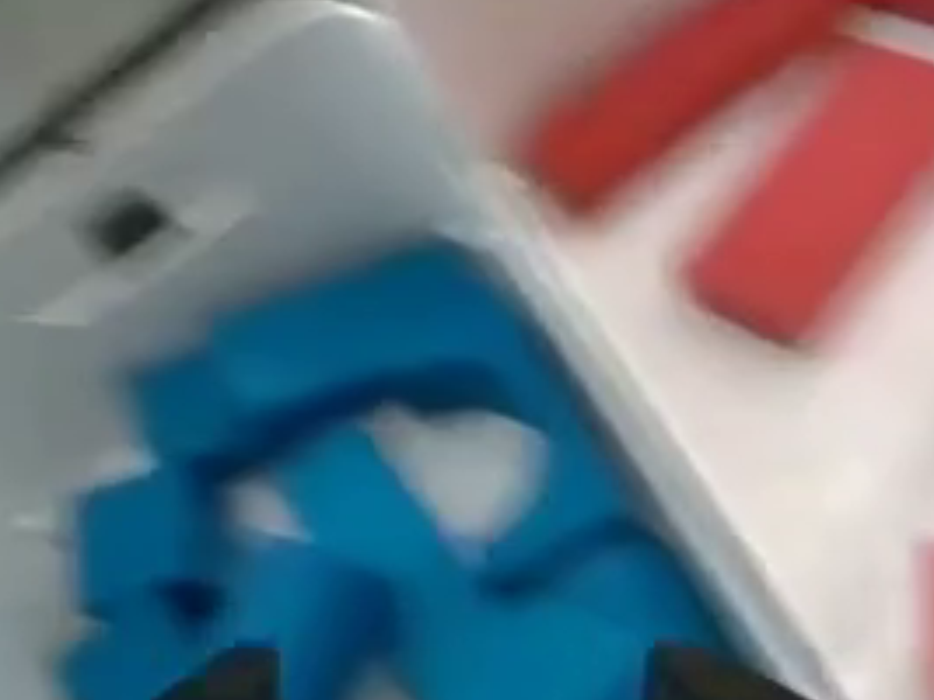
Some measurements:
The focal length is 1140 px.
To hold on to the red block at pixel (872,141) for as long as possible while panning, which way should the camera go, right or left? right
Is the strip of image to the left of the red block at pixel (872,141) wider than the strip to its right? yes
